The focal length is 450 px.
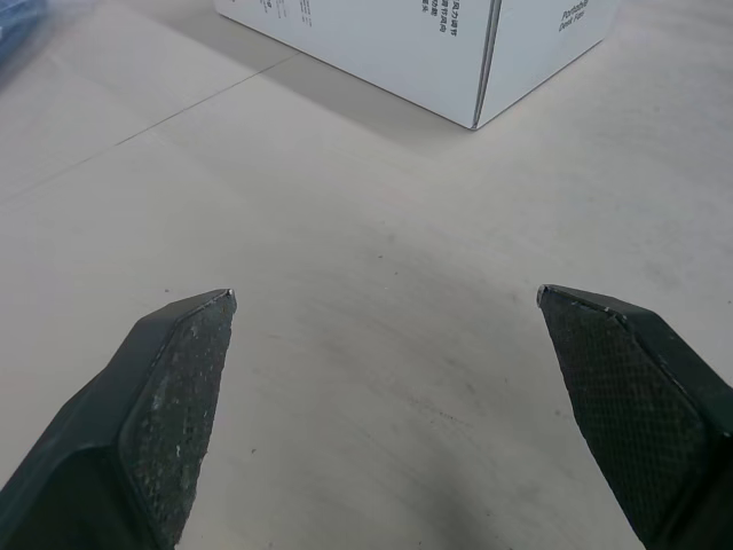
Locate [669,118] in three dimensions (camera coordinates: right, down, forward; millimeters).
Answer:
(168, -87, 243)

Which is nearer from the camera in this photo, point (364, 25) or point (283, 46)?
point (364, 25)

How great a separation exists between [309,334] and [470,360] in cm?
5.7

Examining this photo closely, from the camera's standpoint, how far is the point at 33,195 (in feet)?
0.746

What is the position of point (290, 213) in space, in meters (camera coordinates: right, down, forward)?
(-0.034, -0.028, 0.204)

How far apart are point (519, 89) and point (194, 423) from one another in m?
0.240

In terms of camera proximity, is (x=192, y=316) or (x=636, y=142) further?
(x=636, y=142)

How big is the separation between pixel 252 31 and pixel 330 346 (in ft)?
0.890

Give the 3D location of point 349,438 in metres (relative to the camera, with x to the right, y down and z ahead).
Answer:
(-0.005, 0.050, 0.138)

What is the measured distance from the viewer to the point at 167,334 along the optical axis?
0.069 meters

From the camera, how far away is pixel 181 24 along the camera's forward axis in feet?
1.123

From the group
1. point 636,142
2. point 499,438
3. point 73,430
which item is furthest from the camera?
point 636,142

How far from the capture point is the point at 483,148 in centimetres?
23.0

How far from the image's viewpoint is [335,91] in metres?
0.269

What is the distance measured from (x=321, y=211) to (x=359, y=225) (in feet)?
0.064

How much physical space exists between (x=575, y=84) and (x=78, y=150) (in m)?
0.293

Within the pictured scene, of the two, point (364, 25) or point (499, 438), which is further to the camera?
point (364, 25)

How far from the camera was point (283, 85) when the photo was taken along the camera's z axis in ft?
0.910

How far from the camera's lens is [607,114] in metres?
0.248

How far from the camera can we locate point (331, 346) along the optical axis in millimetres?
160

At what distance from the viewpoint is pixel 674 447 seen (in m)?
0.061

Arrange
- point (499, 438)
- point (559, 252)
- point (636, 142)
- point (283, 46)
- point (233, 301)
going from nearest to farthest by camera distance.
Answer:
point (233, 301)
point (499, 438)
point (559, 252)
point (636, 142)
point (283, 46)

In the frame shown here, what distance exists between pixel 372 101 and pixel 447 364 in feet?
0.563
